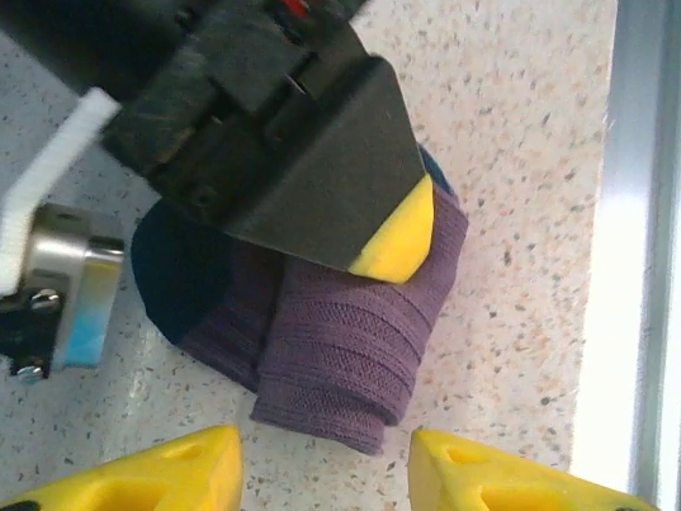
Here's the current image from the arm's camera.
> Find the distance between the rolled sock located at (343, 339) and the camera.
148 millimeters or so.
> What depth does the camera see pixel (557, 419) at?
Pixel (557, 419) sits about 174 millimeters away.
> depth from camera for pixel (136, 378)
Pixel (136, 378) sits about 197 millimeters away.
> Is distance camera to pixel (600, 427) smaller than 300 millimeters? True or false?
True
> what is distance of pixel (127, 181) to the camera
Around 225 millimeters.
> How far do you reckon the rolled sock located at (343, 339) is from pixel (127, 181)?
Estimated: 139 millimeters.
